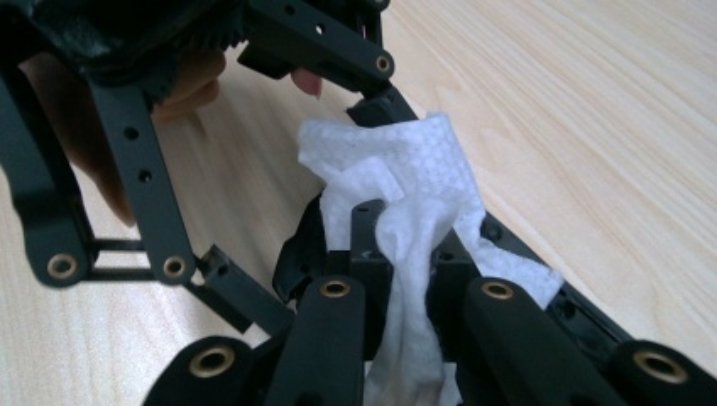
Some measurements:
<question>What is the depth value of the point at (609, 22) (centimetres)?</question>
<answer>24.5 centimetres or so.</answer>
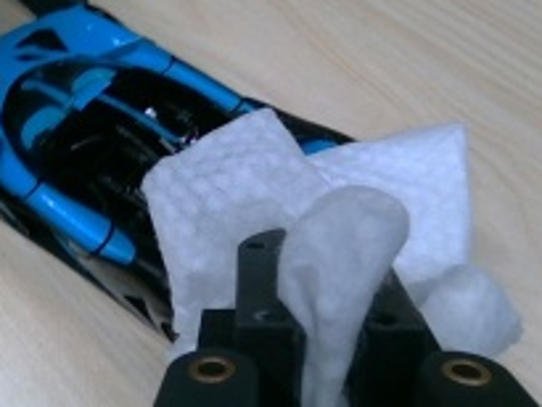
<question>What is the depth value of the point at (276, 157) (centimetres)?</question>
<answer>8.9 centimetres or so.</answer>
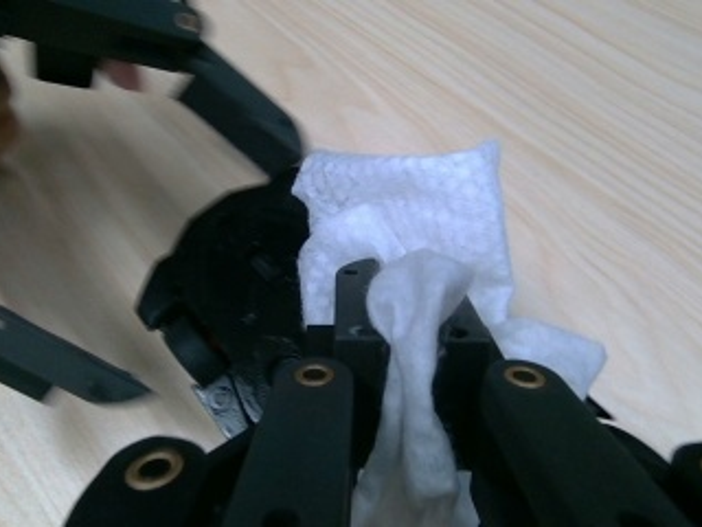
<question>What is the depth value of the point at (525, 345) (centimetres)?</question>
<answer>8.4 centimetres or so.</answer>
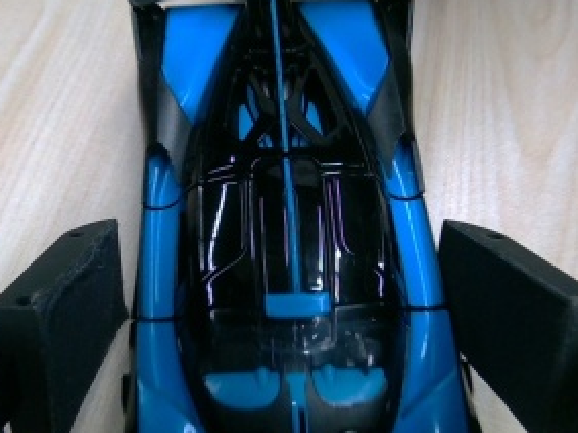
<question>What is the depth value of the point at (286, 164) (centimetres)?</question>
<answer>8.3 centimetres or so.</answer>
